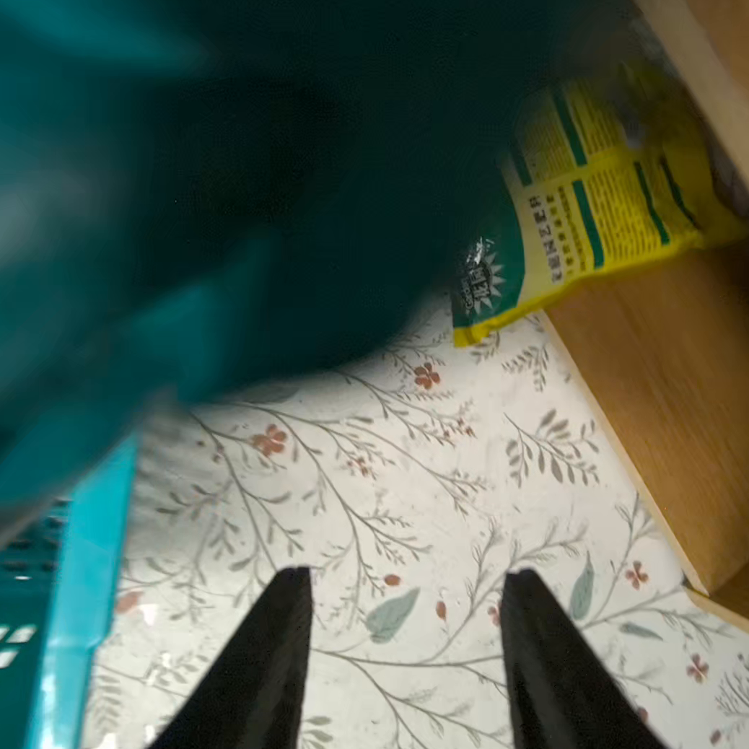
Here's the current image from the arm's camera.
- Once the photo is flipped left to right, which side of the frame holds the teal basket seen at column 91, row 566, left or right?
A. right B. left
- A
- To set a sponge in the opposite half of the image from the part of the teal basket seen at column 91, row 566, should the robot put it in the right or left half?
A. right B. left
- A
